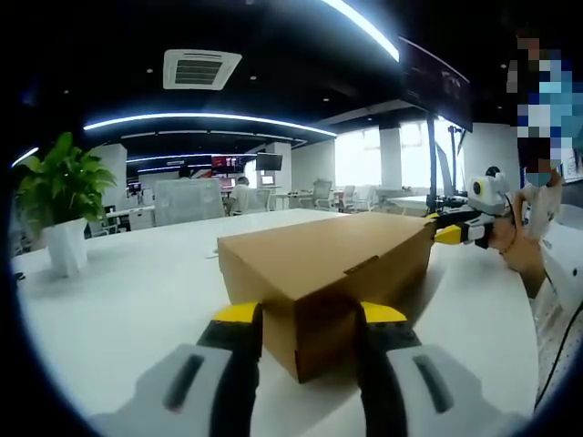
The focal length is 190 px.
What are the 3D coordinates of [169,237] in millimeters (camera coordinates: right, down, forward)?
(-492, 58, 569)

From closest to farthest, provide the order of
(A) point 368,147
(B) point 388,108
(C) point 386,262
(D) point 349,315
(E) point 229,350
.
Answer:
(E) point 229,350
(D) point 349,315
(C) point 386,262
(B) point 388,108
(A) point 368,147

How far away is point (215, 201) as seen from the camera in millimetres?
1107

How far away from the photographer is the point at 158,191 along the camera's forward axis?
880mm

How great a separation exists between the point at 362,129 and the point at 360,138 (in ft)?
0.898

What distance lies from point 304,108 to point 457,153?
3.419 meters

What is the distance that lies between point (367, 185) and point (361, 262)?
16.062ft

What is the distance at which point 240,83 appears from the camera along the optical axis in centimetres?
236.0

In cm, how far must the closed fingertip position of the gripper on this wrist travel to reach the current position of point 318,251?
4.9

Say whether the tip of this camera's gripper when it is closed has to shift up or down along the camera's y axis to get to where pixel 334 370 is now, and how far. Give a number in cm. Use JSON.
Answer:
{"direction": "down", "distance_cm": 7.8}

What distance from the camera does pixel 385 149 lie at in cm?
435.7

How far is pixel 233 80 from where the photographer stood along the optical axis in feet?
7.325

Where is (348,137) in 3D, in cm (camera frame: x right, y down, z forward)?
(123.0, -240.3, 500.2)

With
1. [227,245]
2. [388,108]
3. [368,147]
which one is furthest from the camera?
[368,147]

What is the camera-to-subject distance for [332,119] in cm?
434.6

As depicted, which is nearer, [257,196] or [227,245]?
[227,245]

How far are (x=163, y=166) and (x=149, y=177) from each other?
1.909 ft

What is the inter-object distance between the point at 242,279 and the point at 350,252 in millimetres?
95

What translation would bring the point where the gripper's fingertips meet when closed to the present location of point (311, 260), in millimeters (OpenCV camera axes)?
(7, -20, 21)

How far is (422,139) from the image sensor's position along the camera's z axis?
12.030ft

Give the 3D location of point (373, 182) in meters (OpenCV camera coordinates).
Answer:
(1.774, -1.002, 4.669)

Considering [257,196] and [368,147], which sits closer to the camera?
[257,196]

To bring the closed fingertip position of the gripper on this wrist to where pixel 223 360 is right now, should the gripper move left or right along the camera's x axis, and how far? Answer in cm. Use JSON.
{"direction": "left", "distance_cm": 2.9}

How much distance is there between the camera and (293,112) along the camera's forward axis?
154.07 inches

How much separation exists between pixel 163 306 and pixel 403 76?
1024 millimetres

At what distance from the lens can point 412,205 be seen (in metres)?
1.878

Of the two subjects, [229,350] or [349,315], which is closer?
[229,350]
